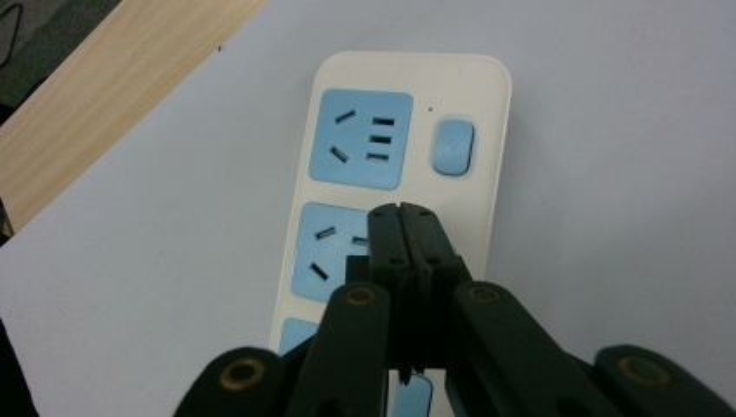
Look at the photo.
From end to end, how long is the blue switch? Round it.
2 cm.

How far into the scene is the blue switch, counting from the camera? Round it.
12 cm.

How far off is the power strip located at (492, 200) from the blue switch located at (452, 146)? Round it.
2 cm.

